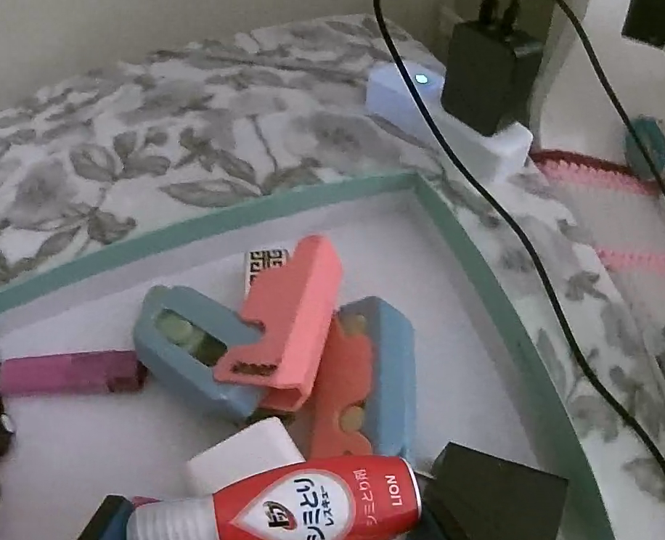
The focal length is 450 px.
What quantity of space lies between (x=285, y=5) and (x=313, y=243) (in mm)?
406

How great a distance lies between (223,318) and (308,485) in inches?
3.47

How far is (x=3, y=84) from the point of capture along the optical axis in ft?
1.254

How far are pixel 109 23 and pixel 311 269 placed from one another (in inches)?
16.71

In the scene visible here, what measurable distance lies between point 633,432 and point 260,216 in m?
0.216

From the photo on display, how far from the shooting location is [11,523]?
136 millimetres

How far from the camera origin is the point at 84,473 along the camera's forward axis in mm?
154

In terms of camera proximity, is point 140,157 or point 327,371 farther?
point 140,157

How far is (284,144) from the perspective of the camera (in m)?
0.290

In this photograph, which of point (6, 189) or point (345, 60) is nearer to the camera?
point (6, 189)

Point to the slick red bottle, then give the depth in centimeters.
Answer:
[287,520], 9.1 centimeters

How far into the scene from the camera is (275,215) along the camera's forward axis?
0.221 m

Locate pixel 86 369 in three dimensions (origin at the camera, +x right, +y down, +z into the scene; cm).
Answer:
(-11.0, 4.1, 17.5)

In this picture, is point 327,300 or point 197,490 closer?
point 197,490

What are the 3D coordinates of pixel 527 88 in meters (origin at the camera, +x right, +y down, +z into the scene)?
(0.122, -0.118, 0.245)

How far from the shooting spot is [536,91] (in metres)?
0.299

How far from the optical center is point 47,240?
0.791 feet

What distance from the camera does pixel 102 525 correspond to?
0.257ft
